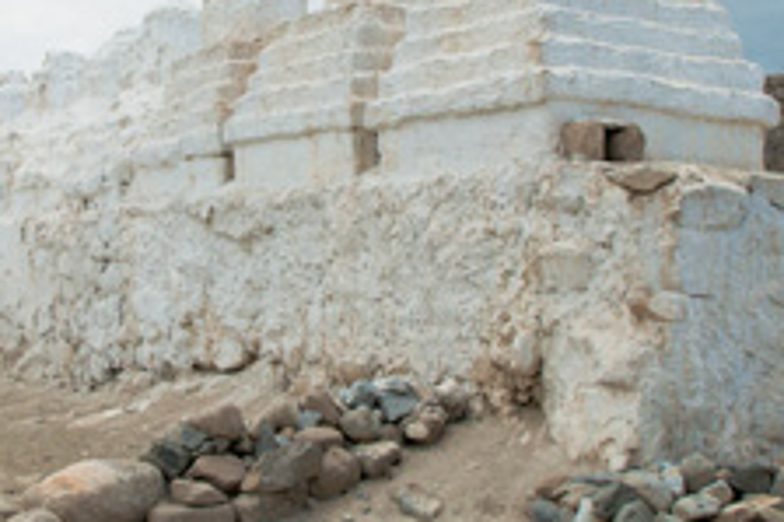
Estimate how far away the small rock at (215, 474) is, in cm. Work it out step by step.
Endpoints: (195, 459), (243, 479)
True size ≈ 19.1 cm
Size in the image = √((243 - 195)² + (479 - 459)²) = 52 px
Focal length ≈ 1170 px
Distance = focal length · true size / size in the image = 1170 · 19.1 / 52 = 429.8 cm
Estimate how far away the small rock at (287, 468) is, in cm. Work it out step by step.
Endpoints: (242, 490), (323, 445)
True size ≈ 33.4 cm
Size in the image = √((323 - 242)² + (490 - 445)²) = 93 px
Distance = focal length · true size / size in the image = 1170 · 33.4 / 93 = 420.2 cm
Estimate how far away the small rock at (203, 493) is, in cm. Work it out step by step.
Endpoints: (170, 492), (229, 499)
True size ≈ 21.0 cm
Size in the image = √((229 - 170)² + (499 - 492)²) = 59 px
Distance = focal length · true size / size in the image = 1170 · 21.0 / 59 = 416.4 cm
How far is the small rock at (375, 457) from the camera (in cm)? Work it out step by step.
Endpoints: (353, 452), (403, 452)
True size ≈ 19.0 cm
Size in the image = 403 - 353 = 50 px
Distance = focal length · true size / size in the image = 1170 · 19.0 / 50 = 444.6 cm
